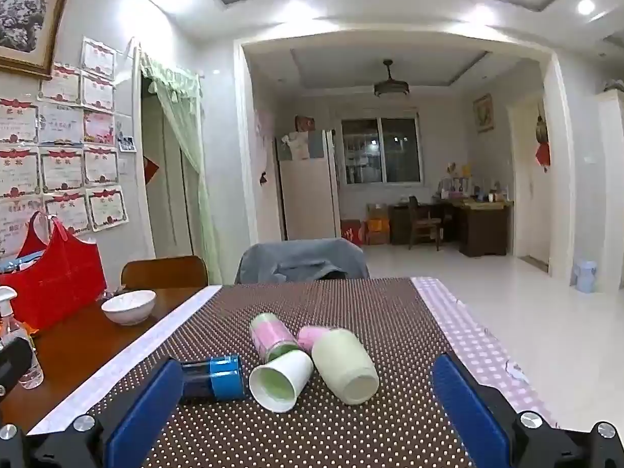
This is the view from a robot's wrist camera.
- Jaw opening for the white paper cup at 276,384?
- 6.7 cm
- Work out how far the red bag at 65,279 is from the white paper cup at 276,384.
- 87.3 cm
